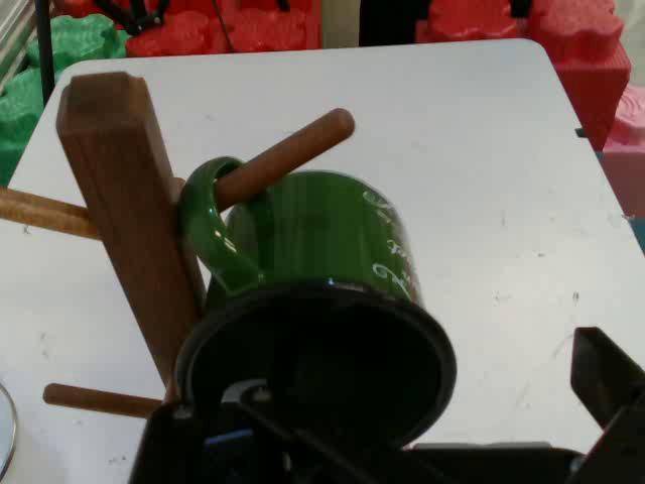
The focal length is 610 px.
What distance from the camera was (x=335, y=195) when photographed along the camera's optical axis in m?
0.193

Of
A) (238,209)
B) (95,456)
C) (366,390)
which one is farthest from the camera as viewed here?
(95,456)

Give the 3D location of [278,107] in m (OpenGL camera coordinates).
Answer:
(-0.051, 0.154, -0.701)

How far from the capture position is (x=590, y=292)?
0.506 m

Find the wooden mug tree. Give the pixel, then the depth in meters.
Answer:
(127, 212), 0.174 meters

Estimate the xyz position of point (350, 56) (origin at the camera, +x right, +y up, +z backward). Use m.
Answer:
(0.034, 0.231, -0.766)

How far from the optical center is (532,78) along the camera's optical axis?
718mm

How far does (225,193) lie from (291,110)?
1.742 feet

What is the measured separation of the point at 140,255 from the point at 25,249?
437mm

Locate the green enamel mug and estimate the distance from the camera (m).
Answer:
(324,261), 0.170 m

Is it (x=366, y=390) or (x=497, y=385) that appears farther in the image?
(x=497, y=385)

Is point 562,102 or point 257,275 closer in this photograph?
point 257,275

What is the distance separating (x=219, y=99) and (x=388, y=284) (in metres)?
0.591

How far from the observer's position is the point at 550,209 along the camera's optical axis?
57.3 cm

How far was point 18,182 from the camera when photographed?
632 mm

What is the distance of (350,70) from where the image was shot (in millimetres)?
745

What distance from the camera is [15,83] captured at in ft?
2.870

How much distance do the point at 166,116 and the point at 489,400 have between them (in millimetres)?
470

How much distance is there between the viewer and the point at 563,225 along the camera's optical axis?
1.829 ft
